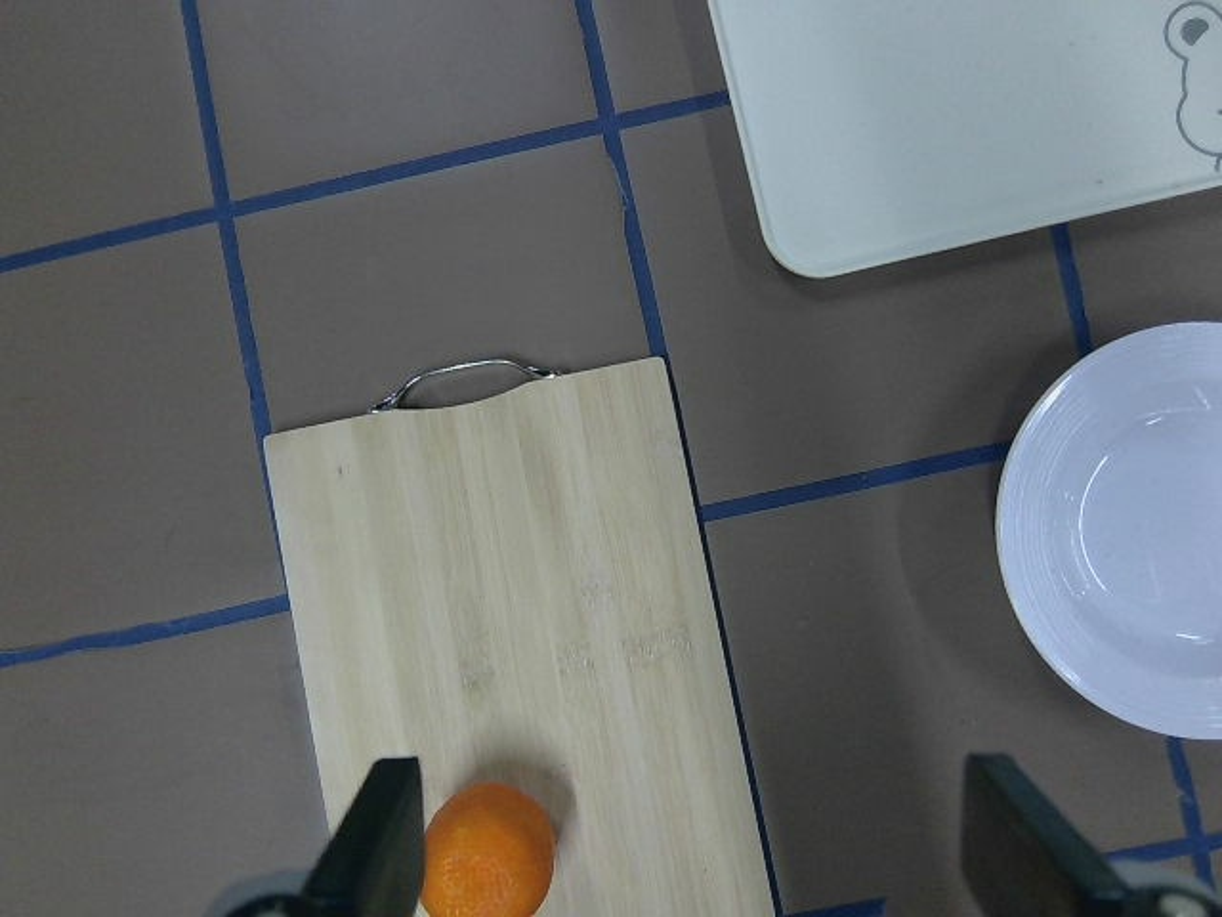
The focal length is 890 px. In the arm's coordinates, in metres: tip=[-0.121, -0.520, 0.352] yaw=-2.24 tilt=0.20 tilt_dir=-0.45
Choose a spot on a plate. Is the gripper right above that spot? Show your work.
Plate: pixel (1110, 501)
Spot straight below the gripper: (671, 612)
Error right in the picture ~ 0.247 m
Error up in the picture ~ 0.058 m
Picture right, in the arm's axes = (cos(yaw), sin(yaw)) = (cos(-2.24), sin(-2.24)) = (-0.620, -0.784)
Picture up, in the arm's axes = (-sin(yaw), cos(yaw)) = (0.784, -0.620)
Move = error right * picture right + error up * picture up = 0.247 * (-0.620, -0.784) + 0.058 * (0.784, -0.620) = (-0.108, -0.230) m
Goal = tip + move = (-0.121, -0.520) + (-0.108, -0.230) = (-0.229, -0.750) m
Length of the move = sqrt((-0.108)**2 + (-0.230)**2) = 0.254 m
Lined up (within 0.02 m)? 0.254 >= 0.02, so no
